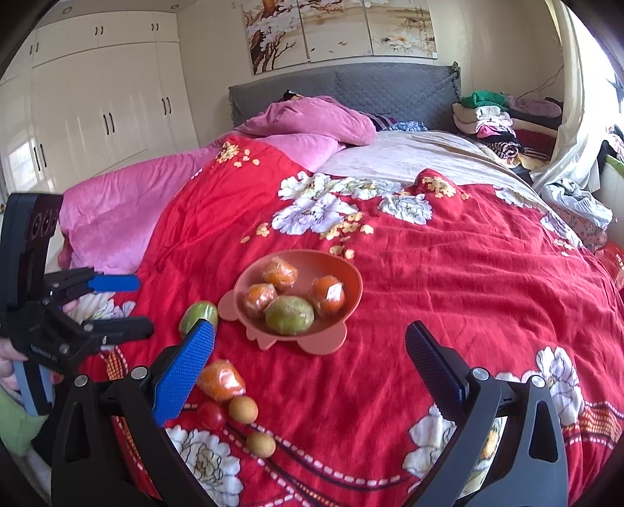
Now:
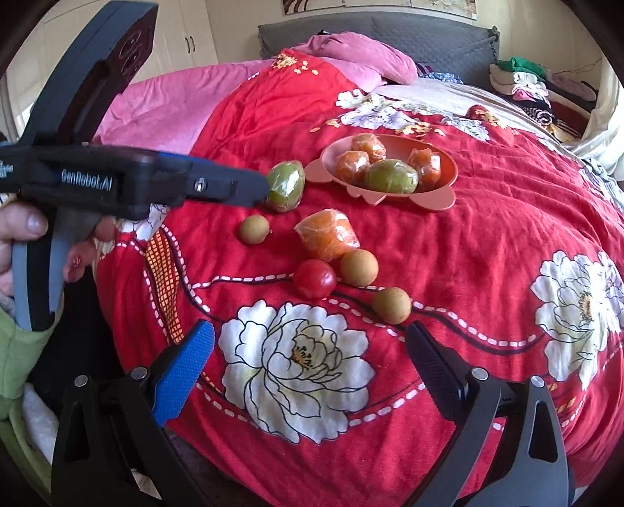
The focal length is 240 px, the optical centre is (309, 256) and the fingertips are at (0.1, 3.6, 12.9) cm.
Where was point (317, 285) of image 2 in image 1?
[211, 421]
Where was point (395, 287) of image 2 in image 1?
[268, 429]
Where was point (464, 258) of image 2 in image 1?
[339, 404]
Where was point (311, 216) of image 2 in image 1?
[204, 370]
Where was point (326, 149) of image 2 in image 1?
[242, 275]
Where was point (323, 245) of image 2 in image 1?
[213, 394]
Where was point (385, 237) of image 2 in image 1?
[271, 381]
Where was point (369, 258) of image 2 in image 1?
[249, 404]
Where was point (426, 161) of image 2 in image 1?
[322, 295]
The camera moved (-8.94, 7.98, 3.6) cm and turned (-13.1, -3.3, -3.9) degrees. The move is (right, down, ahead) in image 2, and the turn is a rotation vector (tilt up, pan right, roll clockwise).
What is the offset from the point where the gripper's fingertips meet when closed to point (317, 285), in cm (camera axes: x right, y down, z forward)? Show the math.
In image 1: (211, 421)
Lens distortion: too large to triangulate
Estimated depth ≈ 15.4 cm
Right of the camera = (x - centre x) × depth / focal length = (317 - 309) × 15.4 / 240 = 0.5 cm
Down from the camera = (y - centre y) × depth / focal length = (285 - 256) × 15.4 / 240 = 1.9 cm
From the fingertips = (right, down, depth) - fingertips = (0.5, 1.9, 15.4) - (0.1, 3.6, 12.9) = (0.4, -1.7, 2.5) cm
Between the fingers? no
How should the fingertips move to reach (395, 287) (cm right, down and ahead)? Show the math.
In image 1: (268, 429)
Lens distortion: too large to triangulate
Estimated depth ≈ 14.1 cm
Right of the camera ≈ 5.4 cm
Down from the camera ≈ 1.9 cm
From the fingertips = (right, down, depth) - fingertips = (5.4, 1.9, 14.1) - (0.1, 3.6, 12.9) = (5.3, -1.7, 1.2) cm
Between the fingers? no
